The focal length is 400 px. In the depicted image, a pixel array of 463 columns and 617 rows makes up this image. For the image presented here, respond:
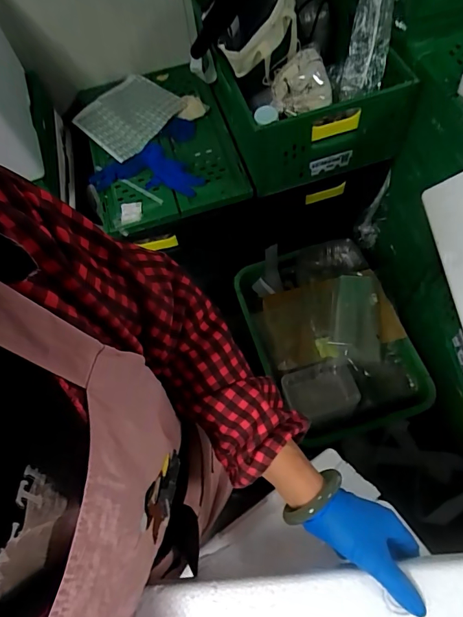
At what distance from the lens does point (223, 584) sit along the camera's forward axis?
374mm

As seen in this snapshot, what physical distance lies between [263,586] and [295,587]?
3.0 centimetres

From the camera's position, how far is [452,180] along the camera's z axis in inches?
28.30

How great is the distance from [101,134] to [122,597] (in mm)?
1057

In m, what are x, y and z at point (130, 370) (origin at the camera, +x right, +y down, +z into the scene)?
(-0.077, 0.047, 0.307)

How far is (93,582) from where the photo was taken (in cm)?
24.2

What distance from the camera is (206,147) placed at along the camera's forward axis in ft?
3.24

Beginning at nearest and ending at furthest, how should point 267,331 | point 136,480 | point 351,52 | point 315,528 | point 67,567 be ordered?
point 67,567 → point 136,480 → point 315,528 → point 351,52 → point 267,331

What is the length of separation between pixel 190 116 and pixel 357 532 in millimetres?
964

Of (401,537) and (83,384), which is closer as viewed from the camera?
(83,384)

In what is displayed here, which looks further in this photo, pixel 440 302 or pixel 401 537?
pixel 440 302

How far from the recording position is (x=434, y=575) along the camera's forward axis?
1.176 feet

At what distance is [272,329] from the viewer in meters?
1.01

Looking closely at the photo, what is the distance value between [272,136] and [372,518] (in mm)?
733

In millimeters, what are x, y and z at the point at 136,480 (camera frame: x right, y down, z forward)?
(-66, 119, 278)

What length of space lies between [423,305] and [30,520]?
39.32 inches

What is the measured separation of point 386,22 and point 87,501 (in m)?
0.93

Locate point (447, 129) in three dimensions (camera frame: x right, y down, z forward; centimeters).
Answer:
(41.6, -34.4, 78.5)

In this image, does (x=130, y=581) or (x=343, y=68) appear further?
(x=343, y=68)

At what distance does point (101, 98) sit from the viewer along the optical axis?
1.11 m

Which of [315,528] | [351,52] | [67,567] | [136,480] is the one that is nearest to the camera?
[67,567]

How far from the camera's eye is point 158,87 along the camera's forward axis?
1.08 m

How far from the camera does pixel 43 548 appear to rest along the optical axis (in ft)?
0.77
